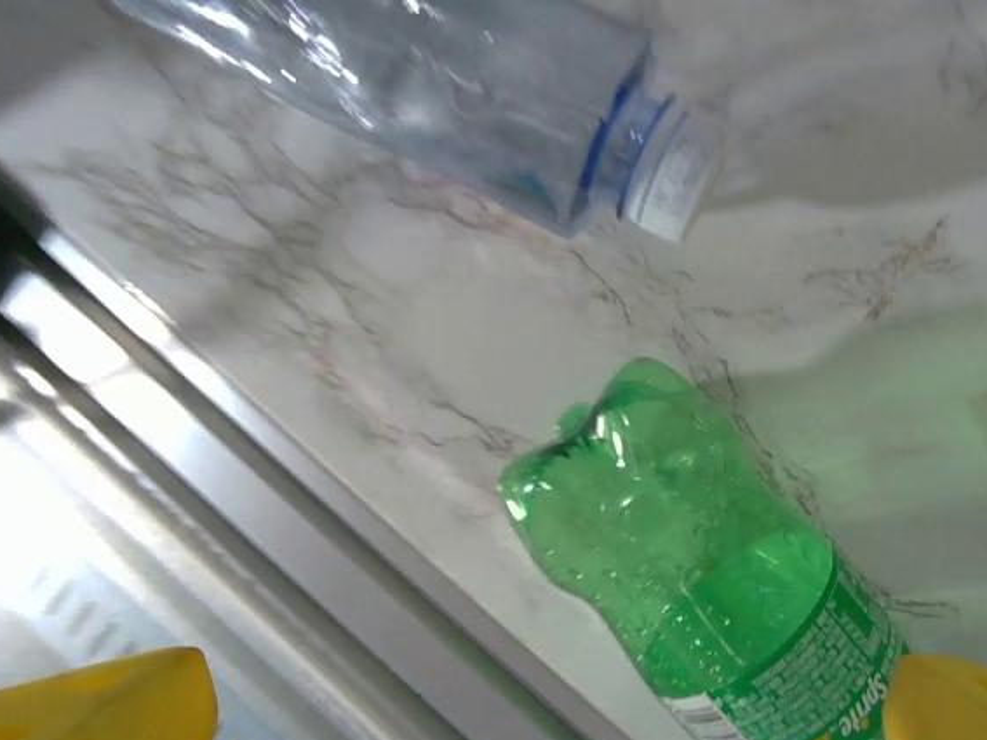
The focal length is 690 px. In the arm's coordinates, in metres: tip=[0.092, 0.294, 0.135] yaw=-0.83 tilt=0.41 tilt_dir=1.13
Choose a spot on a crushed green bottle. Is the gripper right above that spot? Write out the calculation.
Crushed green bottle: pixel (721, 592)
Spot straight below the gripper: (601, 561)
Offset right in the picture ≈ 0.028 m
Offset up in the picture ≈ -0.007 m
Picture right, in the arm's axes = (cos(yaw), sin(yaw)) = (cos(-0.83), sin(-0.83)) = (0.675, -0.738)
Picture up, in the arm's axes = (-sin(yaw), cos(yaw)) = (0.738, 0.675)
Move = offset right × picture right + offset up × picture up = 0.028 × (0.675, -0.738) + (-0.007) × (0.738, 0.675) = (0.014, -0.025) m
Goal = tip + move = (0.092, 0.294) + (0.014, -0.025) = (0.106, 0.269) m
Length of the move = √(0.014² + (-0.025)²) = 0.029 m
Lined up (within 0.02 m)? 0.029 ≥ 0.02, so no
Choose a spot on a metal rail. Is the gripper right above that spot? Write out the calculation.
Metal rail: pixel (216, 470)
Spot straight below the gripper: (601, 561)
Offset right in the picture ≈ -0.141 m
Offset up in the picture ≈ 0.013 m
Picture right, in the arm's axes = (cos(yaw), sin(yaw)) = (cos(-0.83), sin(-0.83)) = (0.675, -0.738)
Picture up, in the arm's axes = (-sin(yaw), cos(yaw)) = (0.738, 0.675)
Move = offset right × picture right + offset up × picture up = -0.141 × (0.675, -0.738) + 0.013 × (0.738, 0.675) = (-0.086, 0.113) m
Goal = tip + move = (0.092, 0.294) + (-0.086, 0.113) = (0.006, 0.407) m
Length of the move = √((-0.086)² + 0.113²) = 0.142 m
Lined up (within 0.02 m)? 0.142 ≥ 0.02, so no
